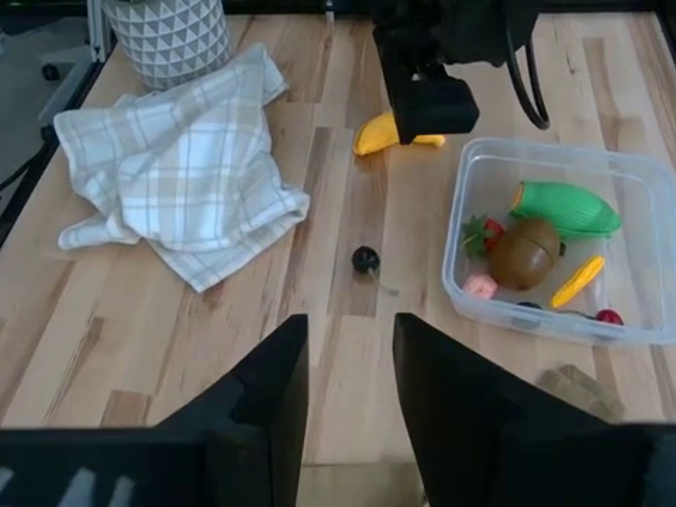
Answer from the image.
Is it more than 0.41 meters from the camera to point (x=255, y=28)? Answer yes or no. yes
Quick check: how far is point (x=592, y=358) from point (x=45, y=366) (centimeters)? 47.2 centimeters
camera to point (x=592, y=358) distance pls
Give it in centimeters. Depth: 38.1 centimeters.
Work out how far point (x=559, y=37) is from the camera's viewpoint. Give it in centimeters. It's 58.4 centimeters away.
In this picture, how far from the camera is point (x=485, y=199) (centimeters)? 46.5 centimeters from the camera.
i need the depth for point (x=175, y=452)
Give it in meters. It's about 0.034 meters away.
